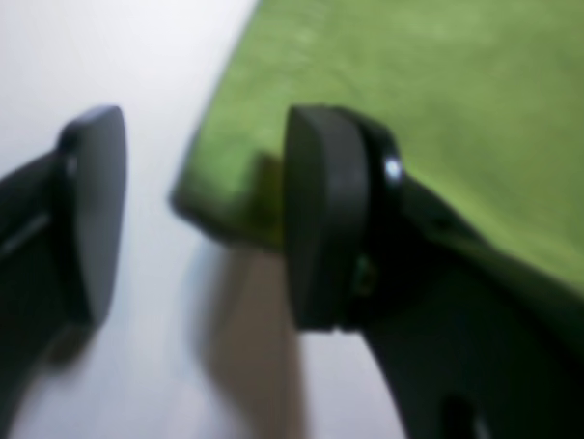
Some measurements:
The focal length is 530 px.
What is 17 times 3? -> It's 51
How far back from the lens is the point at pixel (548,43) in centimetres? -> 15.3
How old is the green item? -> The photo can't show how old it is.
What distance separates the spot at pixel (512,346) from the camera in centimetres? -> 6.7
Of the spot at pixel (424,161) and the spot at pixel (475,411), which is a longer way from the camera? -> spot at pixel (424,161)
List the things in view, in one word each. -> Gripper, cloth, surface, shadow
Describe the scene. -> Two dark gripper fingers reach in from the left and right sides of a blurry close-up. A green item that looks like fabric lies on a pale, whitish surface, with one corner near the fingers. A soft shadow falls on the surface below.
the depth at the spot at pixel (64,410) in centimetres? -> 10.5
